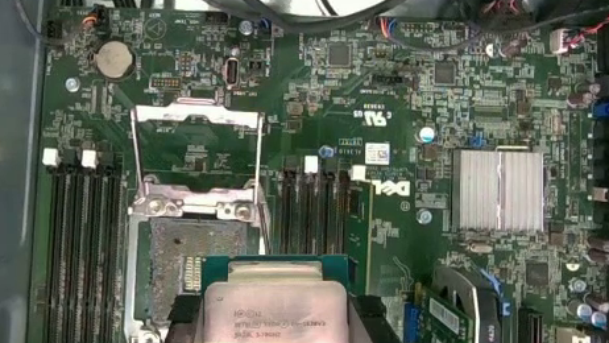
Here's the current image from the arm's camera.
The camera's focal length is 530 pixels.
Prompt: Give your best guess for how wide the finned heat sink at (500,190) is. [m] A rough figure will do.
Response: 0.05 m.

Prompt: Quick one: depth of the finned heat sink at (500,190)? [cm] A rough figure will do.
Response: 27 cm.

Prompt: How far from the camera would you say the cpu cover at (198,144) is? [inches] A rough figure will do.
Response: 11 in.

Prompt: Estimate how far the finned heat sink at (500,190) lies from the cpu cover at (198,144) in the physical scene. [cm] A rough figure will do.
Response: 16 cm.

